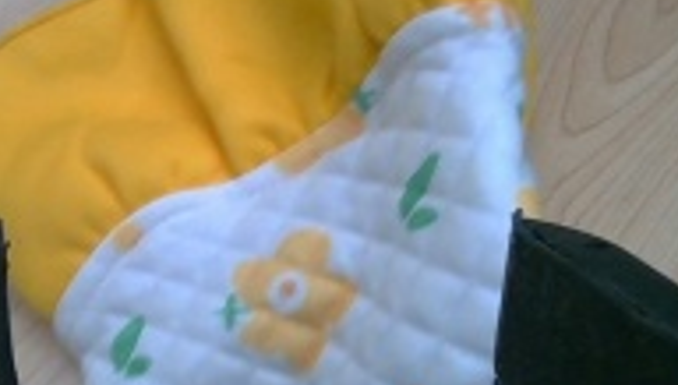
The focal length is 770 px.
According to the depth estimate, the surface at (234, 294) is 16.9 centimetres from the camera.
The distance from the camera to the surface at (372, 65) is 16.9 centimetres.
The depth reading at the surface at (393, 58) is 16.2 centimetres.
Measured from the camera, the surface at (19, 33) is 20.0 centimetres away.
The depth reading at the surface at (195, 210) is 18.0 centimetres.
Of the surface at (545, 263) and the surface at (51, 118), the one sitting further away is the surface at (51, 118).
